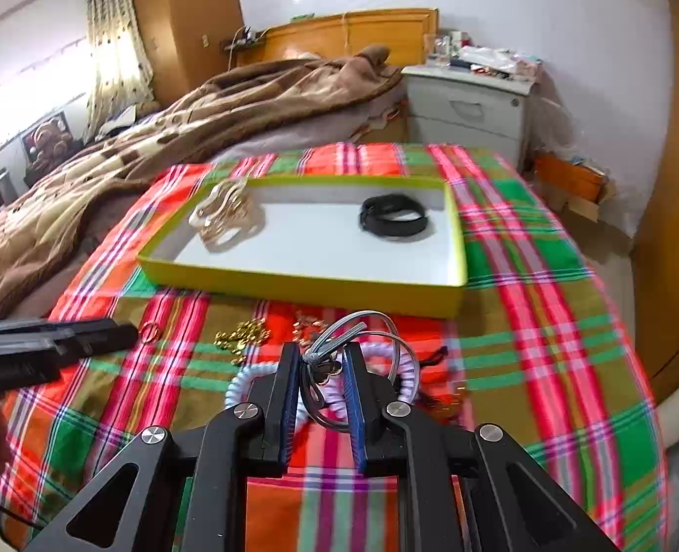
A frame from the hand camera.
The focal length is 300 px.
[request] Is the spot at pixel [460, 134] less than 1.1 m out from the lens? Return a boolean.
[reply] true
[request] What depth would a depth sensor at the camera report for the spot at pixel [411, 311] (m)? Round it. Leave out the unit.
[reply] 0.20
[request] How far is the spot at pixel [113, 312] from where the picture was taken (m)? Round it. Leave out the unit.
[reply] 0.23
[request] Find the depth of the spot at pixel [527, 211]. [m] Round it. Leave out the unit.
[reply] 0.29
[request] Can you tell how far the spot at pixel [243, 69] is from the camera (m)? Round it. Leave out the unit.
[reply] 1.20
[request] Please tell me the depth of the spot at pixel [245, 257] as seen from the camera. [m] Round it. Leave out the unit.
[reply] 0.27
